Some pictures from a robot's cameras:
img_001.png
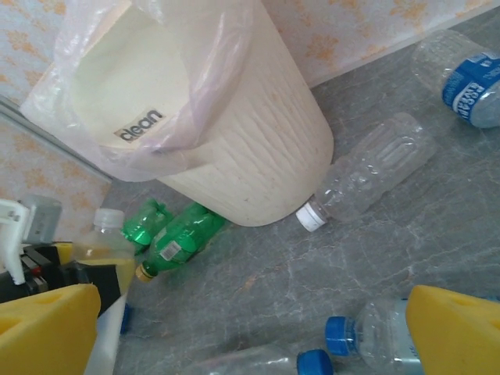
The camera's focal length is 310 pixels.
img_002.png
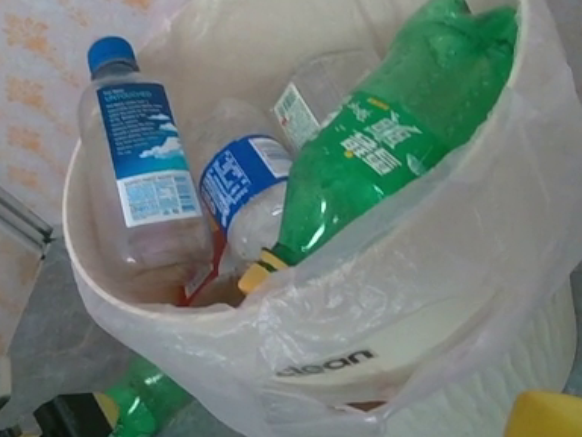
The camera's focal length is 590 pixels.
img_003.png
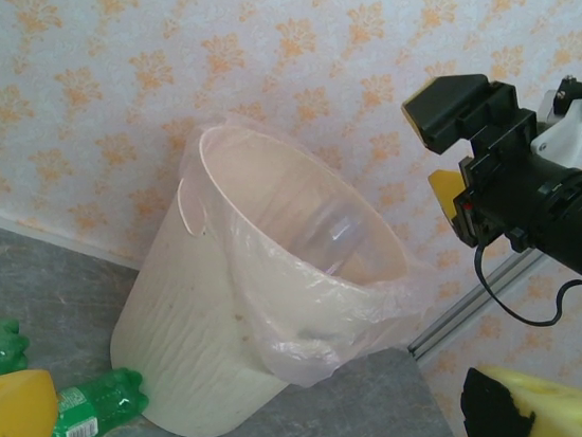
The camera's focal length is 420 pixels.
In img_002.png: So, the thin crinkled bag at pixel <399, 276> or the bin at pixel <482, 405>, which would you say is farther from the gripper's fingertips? the bin
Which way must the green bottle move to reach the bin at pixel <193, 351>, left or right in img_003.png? right
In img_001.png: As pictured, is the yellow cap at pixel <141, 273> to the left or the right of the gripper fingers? left
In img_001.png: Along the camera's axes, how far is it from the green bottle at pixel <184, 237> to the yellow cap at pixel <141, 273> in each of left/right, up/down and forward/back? left 0.073m, then down 0.061m, then forward 0.020m
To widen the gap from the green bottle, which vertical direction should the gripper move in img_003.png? up
